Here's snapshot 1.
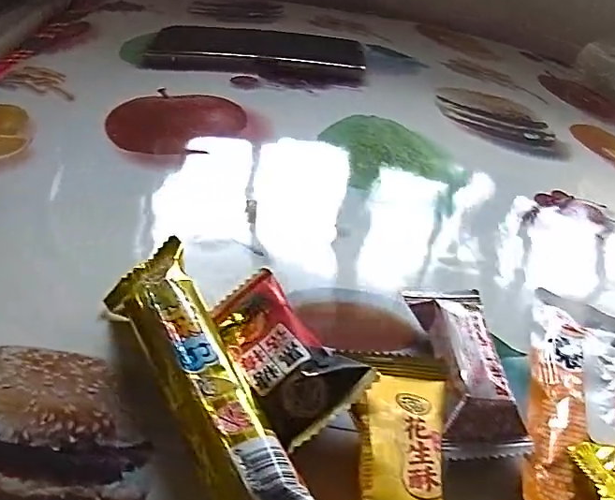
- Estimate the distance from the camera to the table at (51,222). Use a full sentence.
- From the lens, the table at (51,222) is about 0.244 m away.
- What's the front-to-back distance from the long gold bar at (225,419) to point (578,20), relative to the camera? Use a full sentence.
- Relative to the long gold bar at (225,419), point (578,20) is further back by 0.435 m.
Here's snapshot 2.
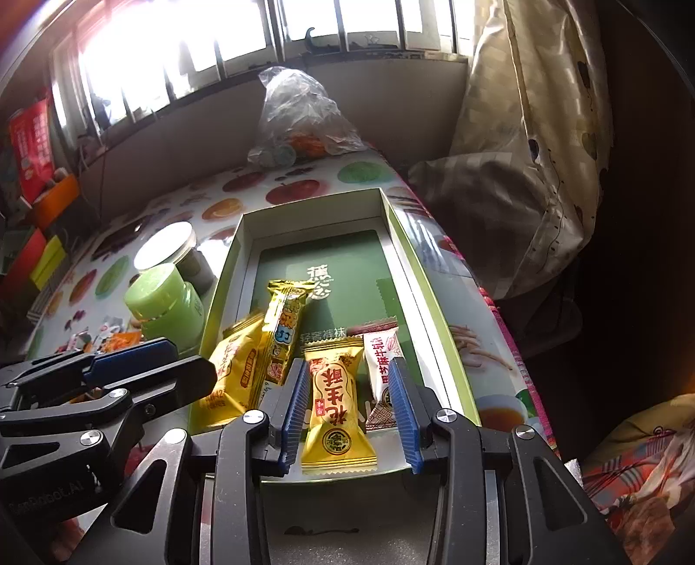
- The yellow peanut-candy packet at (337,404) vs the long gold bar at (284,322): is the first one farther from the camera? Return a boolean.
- false
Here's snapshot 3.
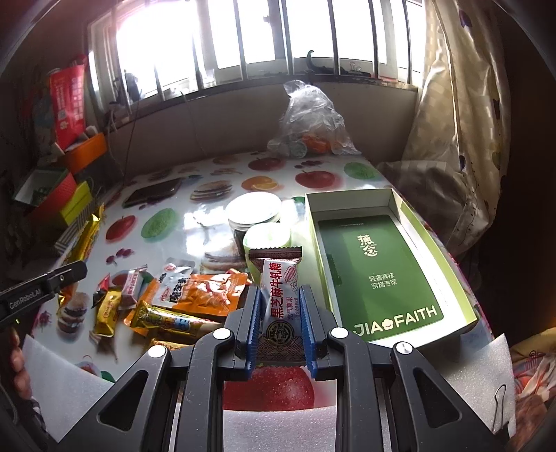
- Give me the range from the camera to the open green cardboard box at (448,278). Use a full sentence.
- By my estimate, the open green cardboard box at (448,278) is 0.181 m from the camera.
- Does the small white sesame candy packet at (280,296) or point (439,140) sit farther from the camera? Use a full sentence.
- Comparing point (439,140) and the small white sesame candy packet at (280,296), the more distant object is point (439,140).
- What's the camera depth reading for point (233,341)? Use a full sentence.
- From the viewpoint of this photo, point (233,341) is 0.076 m away.
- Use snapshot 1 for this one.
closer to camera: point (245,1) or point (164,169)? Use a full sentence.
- Of point (245,1) and point (164,169), the camera is closer to point (164,169).
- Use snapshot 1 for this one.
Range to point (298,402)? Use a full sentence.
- The range from the camera to point (298,402) is 0.166 m.
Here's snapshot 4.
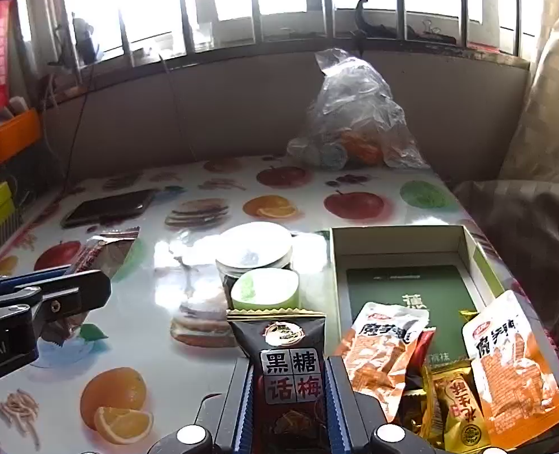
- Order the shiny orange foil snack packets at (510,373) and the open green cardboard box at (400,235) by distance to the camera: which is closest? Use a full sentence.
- Weighing the shiny orange foil snack packets at (510,373) against the open green cardboard box at (400,235) for camera distance, the nearer is the shiny orange foil snack packets.
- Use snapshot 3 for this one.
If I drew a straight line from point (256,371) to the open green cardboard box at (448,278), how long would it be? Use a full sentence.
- distance from point (256,371) to the open green cardboard box at (448,278) is roughly 0.226 m
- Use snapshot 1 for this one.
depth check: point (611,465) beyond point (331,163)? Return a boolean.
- false
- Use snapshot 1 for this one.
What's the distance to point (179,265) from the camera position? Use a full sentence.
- Point (179,265) has a depth from the camera of 0.197 m.
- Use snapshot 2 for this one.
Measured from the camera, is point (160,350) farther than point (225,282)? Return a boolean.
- false
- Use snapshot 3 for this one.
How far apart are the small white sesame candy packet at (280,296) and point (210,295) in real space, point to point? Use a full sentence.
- The distance separating the small white sesame candy packet at (280,296) and point (210,295) is roughly 0.126 m.
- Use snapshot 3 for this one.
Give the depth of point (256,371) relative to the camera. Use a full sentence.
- Point (256,371) has a depth from the camera of 0.170 m.
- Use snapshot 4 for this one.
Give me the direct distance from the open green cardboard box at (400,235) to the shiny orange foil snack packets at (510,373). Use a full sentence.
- Taking depth into account, the open green cardboard box at (400,235) and the shiny orange foil snack packets at (510,373) are 0.192 m apart.
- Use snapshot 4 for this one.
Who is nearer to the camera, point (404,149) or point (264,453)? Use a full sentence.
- Of point (404,149) and point (264,453), nearest the camera position is point (264,453).
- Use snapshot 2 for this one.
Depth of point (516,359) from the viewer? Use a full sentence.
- Looking through the camera, point (516,359) is about 0.154 m away.
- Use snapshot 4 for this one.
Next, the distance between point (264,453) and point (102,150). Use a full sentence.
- Point (102,150) lies at a distance from point (264,453) of about 0.768 m.
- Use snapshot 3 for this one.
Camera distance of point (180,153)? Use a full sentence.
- Point (180,153) appears at a camera distance of 0.613 m.
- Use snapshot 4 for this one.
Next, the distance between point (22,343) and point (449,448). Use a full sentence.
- The segment joining point (22,343) and point (449,448) has a length of 0.229 m.
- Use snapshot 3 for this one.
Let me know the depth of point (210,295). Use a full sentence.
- From the lens, point (210,295) is about 0.211 m away.
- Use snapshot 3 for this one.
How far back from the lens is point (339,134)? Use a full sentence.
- The camera sees point (339,134) at a depth of 0.446 m.
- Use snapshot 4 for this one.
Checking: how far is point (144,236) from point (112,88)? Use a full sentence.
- A string stretched from point (144,236) to point (112,88) would measure 0.416 m.
